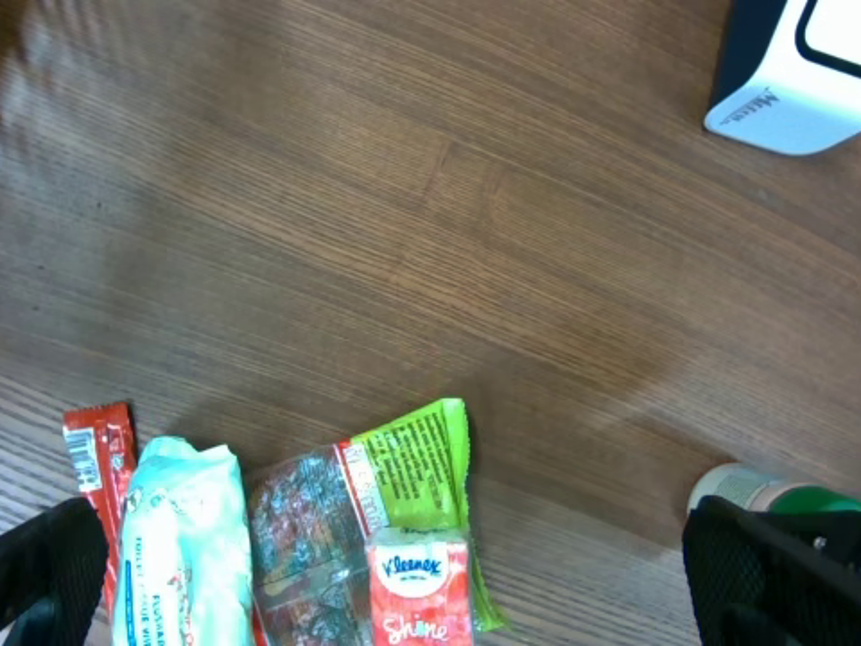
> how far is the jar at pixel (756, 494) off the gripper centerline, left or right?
right by 212 mm
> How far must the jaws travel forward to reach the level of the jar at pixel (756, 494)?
192 mm
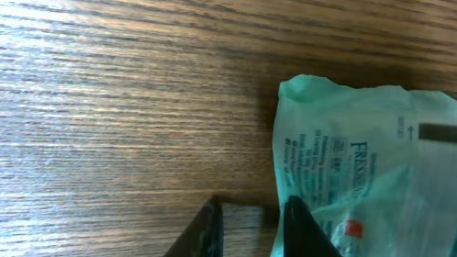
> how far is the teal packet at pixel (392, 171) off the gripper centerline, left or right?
right by 43 mm
